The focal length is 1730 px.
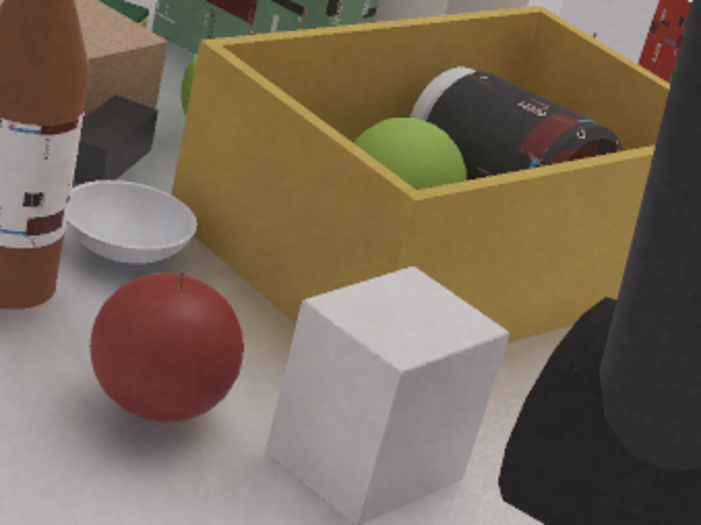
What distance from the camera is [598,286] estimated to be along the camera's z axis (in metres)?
1.094

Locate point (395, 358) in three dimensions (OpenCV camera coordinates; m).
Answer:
(0.022, 0.046, 0.831)

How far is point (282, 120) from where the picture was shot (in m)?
1.002

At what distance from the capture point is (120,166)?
1129 millimetres

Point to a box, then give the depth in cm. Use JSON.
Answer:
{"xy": [385, 391], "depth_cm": 83.1}

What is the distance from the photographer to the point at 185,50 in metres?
1.333

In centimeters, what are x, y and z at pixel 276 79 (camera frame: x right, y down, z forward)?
(-4.7, -11.4, 109.3)

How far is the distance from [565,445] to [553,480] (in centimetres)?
1.8

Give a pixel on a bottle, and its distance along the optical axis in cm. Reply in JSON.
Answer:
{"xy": [25, 116], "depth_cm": 91.0}

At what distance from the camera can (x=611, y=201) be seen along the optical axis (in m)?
1.052

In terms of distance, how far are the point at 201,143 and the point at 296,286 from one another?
0.115m

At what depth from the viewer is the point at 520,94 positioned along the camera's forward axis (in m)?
1.136

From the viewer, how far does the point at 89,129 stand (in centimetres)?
111.5

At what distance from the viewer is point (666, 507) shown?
2.290 ft

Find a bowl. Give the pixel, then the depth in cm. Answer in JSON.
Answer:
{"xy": [129, 222], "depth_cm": 107.5}

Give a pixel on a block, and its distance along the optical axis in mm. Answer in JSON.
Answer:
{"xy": [114, 139], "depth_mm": 1110}
